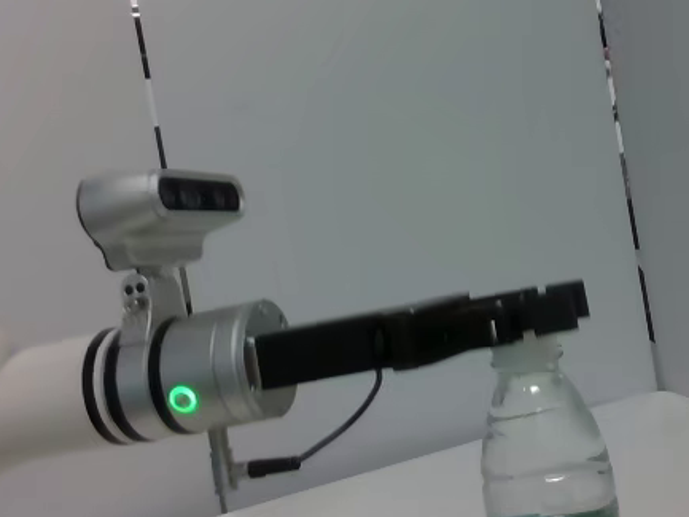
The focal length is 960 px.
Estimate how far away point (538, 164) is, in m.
0.888
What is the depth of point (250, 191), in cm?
80.2
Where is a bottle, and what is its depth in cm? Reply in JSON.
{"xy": [549, 473], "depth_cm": 42.3}
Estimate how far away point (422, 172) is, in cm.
85.1
